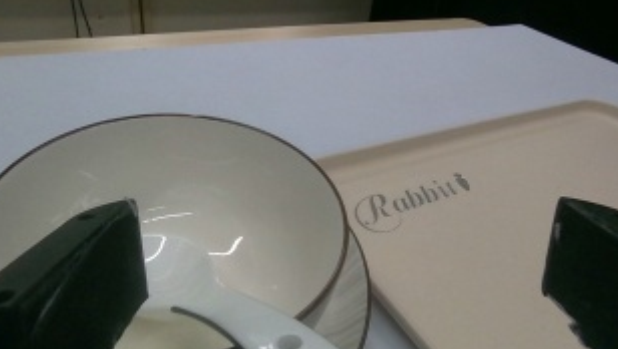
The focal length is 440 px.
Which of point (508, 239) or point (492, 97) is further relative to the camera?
point (492, 97)

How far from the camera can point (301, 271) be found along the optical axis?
0.164m

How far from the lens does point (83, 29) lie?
1.298m

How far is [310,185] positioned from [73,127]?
0.207 metres

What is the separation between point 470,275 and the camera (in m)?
0.232

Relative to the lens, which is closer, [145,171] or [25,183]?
[25,183]

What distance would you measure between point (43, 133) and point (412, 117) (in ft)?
0.926

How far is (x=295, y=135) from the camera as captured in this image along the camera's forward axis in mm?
329

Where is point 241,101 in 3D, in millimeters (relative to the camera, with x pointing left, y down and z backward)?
(55, -60, -358)

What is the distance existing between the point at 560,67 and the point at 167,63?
1.557 ft

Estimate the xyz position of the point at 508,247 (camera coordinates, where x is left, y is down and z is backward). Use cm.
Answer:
(-11.7, 4.3, -25.7)

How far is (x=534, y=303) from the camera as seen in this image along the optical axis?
224mm

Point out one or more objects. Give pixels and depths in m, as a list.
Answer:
- bowl [167, 211]: 0.185 m

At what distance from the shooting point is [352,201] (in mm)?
270

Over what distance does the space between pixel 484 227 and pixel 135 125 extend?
208 millimetres

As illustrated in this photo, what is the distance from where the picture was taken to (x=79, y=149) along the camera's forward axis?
16.2 centimetres

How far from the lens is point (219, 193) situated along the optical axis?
189mm

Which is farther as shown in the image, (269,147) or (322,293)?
(269,147)
